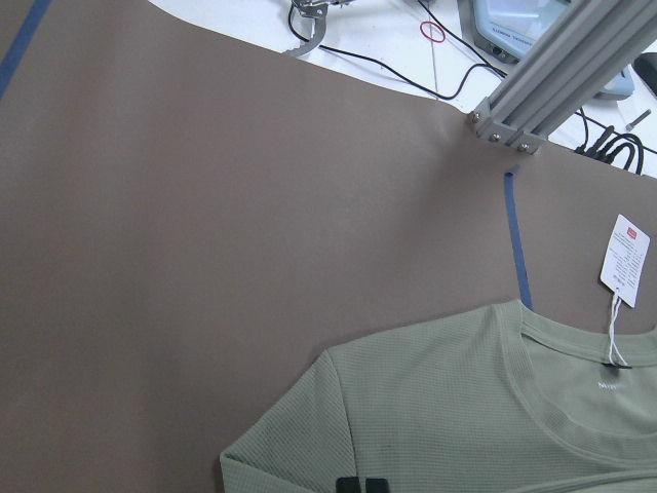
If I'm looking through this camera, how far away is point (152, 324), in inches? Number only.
10.8
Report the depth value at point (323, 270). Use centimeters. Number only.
32.9
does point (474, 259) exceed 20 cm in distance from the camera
Yep.
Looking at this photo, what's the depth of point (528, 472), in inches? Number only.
12.3
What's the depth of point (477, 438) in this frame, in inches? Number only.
12.2
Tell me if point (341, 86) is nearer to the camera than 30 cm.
Nope.
